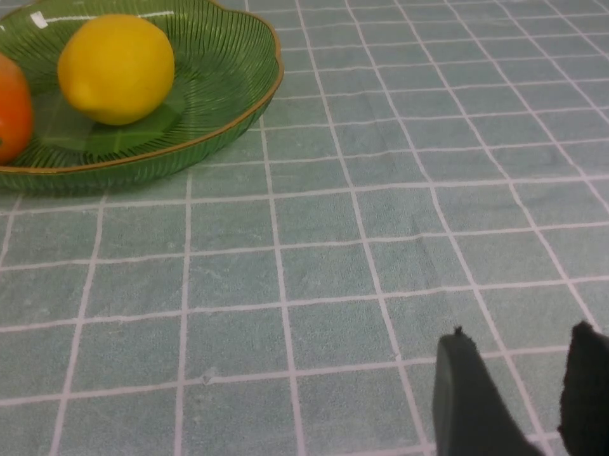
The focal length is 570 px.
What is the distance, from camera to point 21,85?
354mm

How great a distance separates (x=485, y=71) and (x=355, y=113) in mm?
124

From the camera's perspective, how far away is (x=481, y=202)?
13.34 inches

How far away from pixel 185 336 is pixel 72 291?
0.07 metres

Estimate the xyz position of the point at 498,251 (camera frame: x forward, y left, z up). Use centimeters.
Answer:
(30.9, -10.3, -1.2)

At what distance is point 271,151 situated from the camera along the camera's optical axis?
0.38 meters

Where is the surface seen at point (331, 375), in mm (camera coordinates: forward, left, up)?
(250, -12, -64)

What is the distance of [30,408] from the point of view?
237 millimetres

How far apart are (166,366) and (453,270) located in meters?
0.15

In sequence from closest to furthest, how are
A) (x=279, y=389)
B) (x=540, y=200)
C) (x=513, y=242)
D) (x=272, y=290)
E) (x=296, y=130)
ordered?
(x=279, y=389), (x=272, y=290), (x=513, y=242), (x=540, y=200), (x=296, y=130)

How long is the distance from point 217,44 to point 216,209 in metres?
0.19

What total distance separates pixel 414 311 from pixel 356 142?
0.487 ft

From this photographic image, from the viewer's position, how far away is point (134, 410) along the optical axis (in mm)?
237

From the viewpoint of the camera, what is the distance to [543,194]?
0.34 metres

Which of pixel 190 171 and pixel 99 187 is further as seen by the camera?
pixel 190 171

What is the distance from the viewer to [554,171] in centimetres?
36.2

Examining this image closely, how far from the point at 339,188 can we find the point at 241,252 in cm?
7.9

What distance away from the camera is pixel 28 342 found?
10.32 inches

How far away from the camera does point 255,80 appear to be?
0.42m

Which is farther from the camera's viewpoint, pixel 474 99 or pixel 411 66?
pixel 411 66

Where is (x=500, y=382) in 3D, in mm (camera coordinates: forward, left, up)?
(248, -84, -67)

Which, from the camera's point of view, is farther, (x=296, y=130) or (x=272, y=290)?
(x=296, y=130)

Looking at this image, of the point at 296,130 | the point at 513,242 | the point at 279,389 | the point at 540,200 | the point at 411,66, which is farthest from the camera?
the point at 411,66
